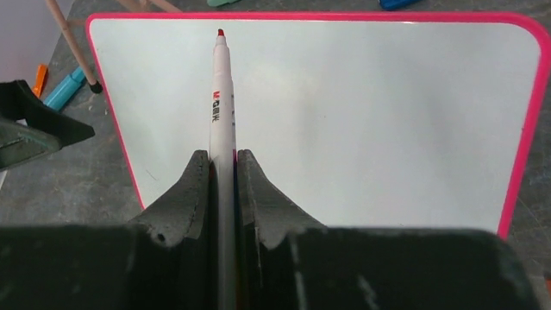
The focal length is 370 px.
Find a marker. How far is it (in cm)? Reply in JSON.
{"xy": [222, 148], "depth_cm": 13.4}
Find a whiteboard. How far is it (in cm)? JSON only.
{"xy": [387, 99], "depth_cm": 27.1}
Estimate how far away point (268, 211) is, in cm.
8.5
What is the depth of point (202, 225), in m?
0.075
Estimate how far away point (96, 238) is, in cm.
3.3
